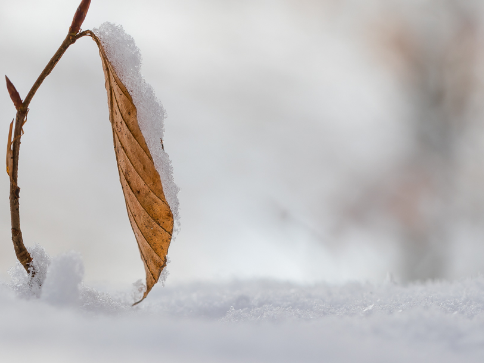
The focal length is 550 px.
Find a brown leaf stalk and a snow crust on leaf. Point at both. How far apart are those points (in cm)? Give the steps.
Brown leaf stalk: pixel (20, 123), depth ≈ 15.1 cm
Snow crust on leaf: pixel (142, 102), depth ≈ 15.5 cm
Offset across the image ≈ 3.4 cm
Depth offset = 15.5 - 15.1 = 0.4 cm
Total distance = sqrt(offset across the image^2 + depth offset^2) = sqrt(3.4^2 + 0.4^2) = 3.4 cm
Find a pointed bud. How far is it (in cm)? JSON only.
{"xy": [82, 9], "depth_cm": 14.9}
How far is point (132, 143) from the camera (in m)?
0.15
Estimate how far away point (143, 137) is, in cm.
14.9
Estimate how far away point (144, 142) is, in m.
0.15
